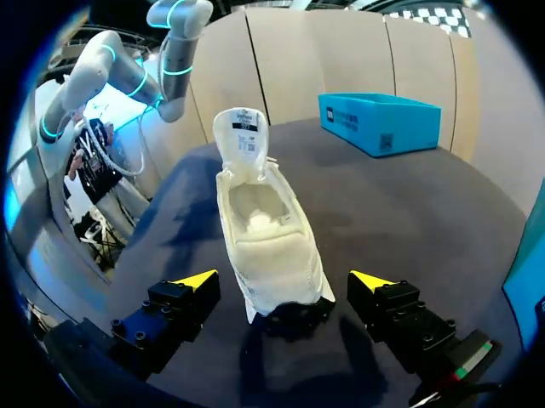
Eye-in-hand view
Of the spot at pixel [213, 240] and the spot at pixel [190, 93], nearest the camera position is the spot at pixel [213, 240].
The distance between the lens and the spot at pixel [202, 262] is 23.8 cm.
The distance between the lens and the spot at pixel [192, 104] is 140.5 cm.
